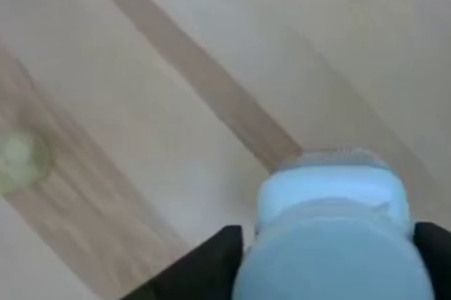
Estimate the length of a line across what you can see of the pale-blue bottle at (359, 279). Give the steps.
Real size ~ 3.5 cm
Edges: (235, 279), (429, 279)
Size in the image = 429 - 235 = 194 px
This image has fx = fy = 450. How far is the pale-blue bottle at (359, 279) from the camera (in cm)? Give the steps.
Depth = focal length * real size / size in the image = 450 * 3.5 / 194 = 8.1 cm
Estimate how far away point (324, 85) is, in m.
0.162
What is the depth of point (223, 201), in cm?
17.2
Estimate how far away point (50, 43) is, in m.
0.171
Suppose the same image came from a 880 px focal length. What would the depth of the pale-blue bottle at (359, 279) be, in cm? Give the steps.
Depth = focal length * real size / size in the image = 880 * 3.5 / 194 = 15.9 cm
